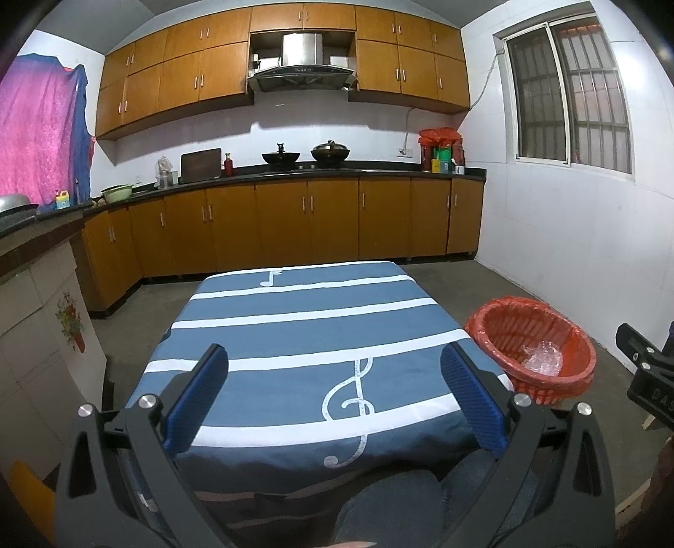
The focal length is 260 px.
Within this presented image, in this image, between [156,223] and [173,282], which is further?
[173,282]

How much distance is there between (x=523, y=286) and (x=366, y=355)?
186.0 cm

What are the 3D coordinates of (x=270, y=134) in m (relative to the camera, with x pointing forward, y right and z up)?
(2.034, -0.592, 1.276)

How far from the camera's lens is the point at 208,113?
6.046 feet

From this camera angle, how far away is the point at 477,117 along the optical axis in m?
1.774

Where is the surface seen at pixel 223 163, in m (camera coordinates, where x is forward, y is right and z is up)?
(2.050, -1.024, 1.023)

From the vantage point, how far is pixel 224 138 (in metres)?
1.971

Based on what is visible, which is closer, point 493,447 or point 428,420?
point 493,447

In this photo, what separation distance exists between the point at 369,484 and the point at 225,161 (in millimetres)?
2413

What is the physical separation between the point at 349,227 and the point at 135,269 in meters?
1.818

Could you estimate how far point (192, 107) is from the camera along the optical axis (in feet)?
5.222

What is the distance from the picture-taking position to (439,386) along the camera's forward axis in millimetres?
299

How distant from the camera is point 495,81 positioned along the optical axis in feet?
4.553

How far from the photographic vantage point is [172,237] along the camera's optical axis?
1710 mm

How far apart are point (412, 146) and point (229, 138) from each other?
5.749ft

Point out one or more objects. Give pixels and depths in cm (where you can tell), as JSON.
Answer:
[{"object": "clear wrap", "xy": [543, 358]}, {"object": "blue striped tablecloth", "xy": [294, 337], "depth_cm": 42.0}]

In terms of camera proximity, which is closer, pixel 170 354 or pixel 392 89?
pixel 170 354

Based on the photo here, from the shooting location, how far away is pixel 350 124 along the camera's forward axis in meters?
2.108
